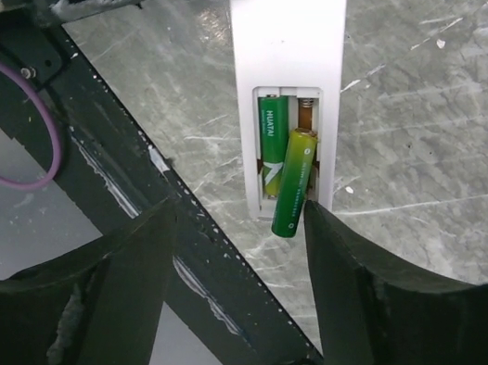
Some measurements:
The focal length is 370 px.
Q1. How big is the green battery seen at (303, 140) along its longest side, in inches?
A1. 1.7 inches

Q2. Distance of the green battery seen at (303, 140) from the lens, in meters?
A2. 0.129 meters

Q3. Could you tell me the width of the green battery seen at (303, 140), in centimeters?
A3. 1.0 centimeters

